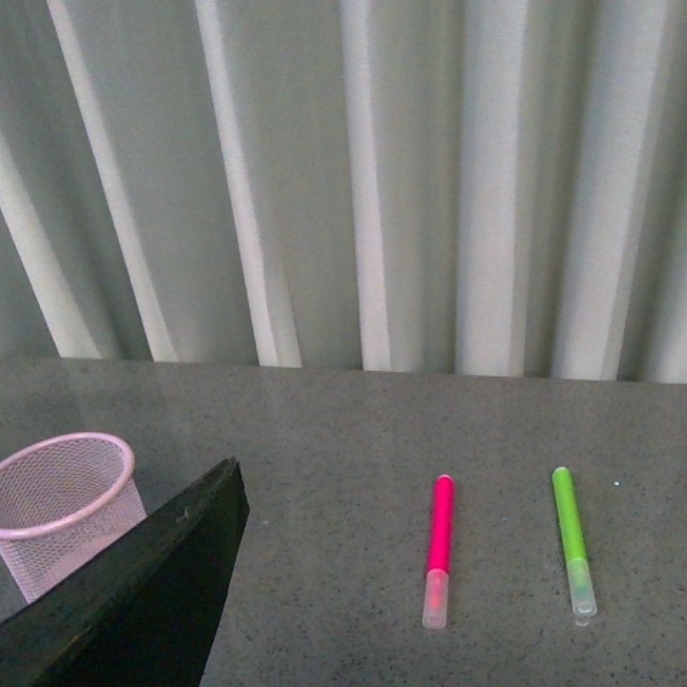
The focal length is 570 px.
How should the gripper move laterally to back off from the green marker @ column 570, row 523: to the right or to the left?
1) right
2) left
2) left
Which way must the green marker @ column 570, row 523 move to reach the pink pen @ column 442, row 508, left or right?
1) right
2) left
2) left
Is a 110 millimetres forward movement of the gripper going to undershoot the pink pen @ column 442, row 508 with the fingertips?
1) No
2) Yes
2) Yes
